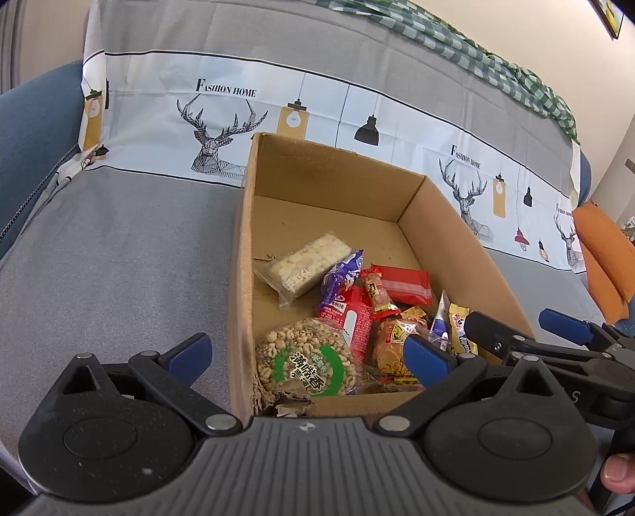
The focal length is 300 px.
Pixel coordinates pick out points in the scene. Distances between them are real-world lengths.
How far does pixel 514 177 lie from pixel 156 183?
940 millimetres

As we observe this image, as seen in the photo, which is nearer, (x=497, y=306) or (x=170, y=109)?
(x=497, y=306)

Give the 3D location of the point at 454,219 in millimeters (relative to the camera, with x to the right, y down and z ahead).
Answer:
(203, -65, 374)

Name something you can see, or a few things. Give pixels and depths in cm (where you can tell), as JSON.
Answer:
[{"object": "blue armrest", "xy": [32, 131]}, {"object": "red wafer pack", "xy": [400, 281], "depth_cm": 33.8}, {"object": "pale nougat bar", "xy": [305, 258], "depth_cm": 32.7}, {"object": "green label", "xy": [302, 362], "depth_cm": 22.6}, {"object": "open cardboard box", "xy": [448, 222], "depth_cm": 38.7}, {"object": "orange cushion", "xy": [607, 254]}]

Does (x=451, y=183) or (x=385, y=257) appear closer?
(x=385, y=257)

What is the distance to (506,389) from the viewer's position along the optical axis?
6.6 cm

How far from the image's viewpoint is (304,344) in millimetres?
236

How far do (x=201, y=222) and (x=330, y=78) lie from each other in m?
0.410

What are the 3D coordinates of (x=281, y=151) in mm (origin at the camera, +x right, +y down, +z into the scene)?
(-37, -154, 379)

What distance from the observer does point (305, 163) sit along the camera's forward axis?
0.396 metres

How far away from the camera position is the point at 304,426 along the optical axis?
5.9cm

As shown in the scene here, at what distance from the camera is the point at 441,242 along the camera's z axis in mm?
395

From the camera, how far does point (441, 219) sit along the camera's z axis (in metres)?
0.399

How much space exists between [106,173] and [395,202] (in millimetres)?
492

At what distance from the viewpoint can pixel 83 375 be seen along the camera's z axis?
7.2 centimetres

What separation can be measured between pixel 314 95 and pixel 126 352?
0.567 meters

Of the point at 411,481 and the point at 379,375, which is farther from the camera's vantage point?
the point at 379,375

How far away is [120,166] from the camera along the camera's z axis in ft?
1.379
